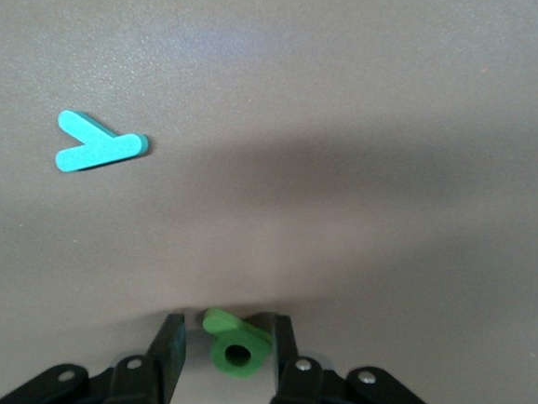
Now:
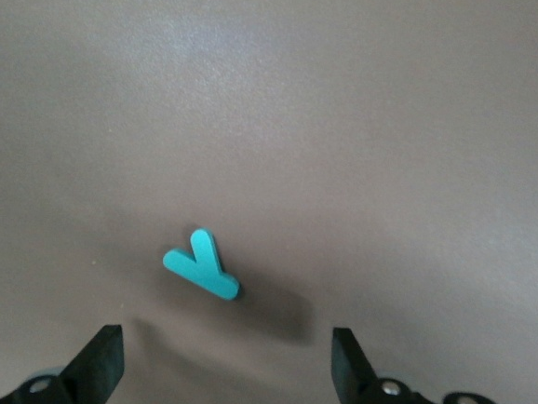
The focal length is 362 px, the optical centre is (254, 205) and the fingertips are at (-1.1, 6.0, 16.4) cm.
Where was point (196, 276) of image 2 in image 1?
[95, 155]
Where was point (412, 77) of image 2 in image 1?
out of view
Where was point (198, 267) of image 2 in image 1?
[91, 147]
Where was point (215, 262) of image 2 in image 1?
[102, 131]
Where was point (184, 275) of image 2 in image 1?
[85, 164]
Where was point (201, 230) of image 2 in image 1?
[63, 113]
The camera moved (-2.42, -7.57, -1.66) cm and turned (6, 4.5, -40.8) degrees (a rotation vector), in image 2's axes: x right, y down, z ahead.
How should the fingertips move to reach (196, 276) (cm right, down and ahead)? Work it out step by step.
In image 1: (95, 155)
Lens distortion: small
Corrected for the turn = (95, 155) rotated by (-6, -4.5, 40.8) degrees = (127, 87)
Disparity in y = 87 - 276 = -189 px
Pixels from centre = 87 - 205 = -118 px
Depth = (focal length · move down - pixels from centre · move ahead) / disparity = (362 · (-7.57) - (-118) · (-1.66)) / (-189) = (-2740.34 - 195.88) / (-189) = -2936.22 / (-189) = 15.5 cm
Right of the camera = (x - centre x) · depth / focal length = (196 - 254) · 15.5 / 362 = -2.5 cm
Down from the camera = (y - centre y) · depth / focal length = (276 - 205) · 15.5 / 362 = 3.0 cm
From the fingertips = (right, down, depth) - fingertips = (-2.5, 3.0, 15.5) - (-1.1, 6.0, 16.4) = (-1.4, -3.0, -0.9) cm
Between the fingers? no
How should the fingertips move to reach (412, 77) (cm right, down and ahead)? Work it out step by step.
In image 1: out of view, so can't triangulate
Depth ≈ 15.3 cm
Right of the camera ≈ 6.8 cm
Down from the camera ≈ -5.5 cm
From the fingertips = (right, down, depth) - fingertips = (6.8, -5.5, 15.3) - (-1.1, 6.0, 16.4) = (7.9, -11.5, -1.1) cm
Between the fingers? no
